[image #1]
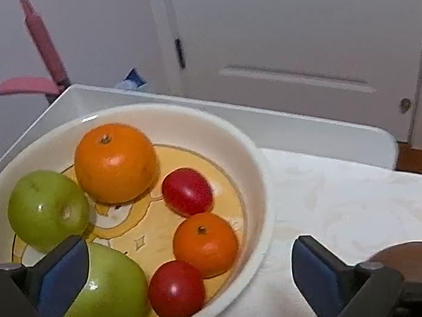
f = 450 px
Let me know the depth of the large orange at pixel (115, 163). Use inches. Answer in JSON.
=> {"estimate_in": 12}
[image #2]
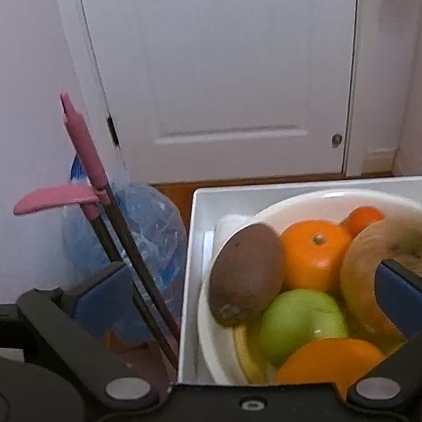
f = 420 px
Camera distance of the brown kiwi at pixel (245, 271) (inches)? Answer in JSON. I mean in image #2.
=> {"estimate_in": 9}
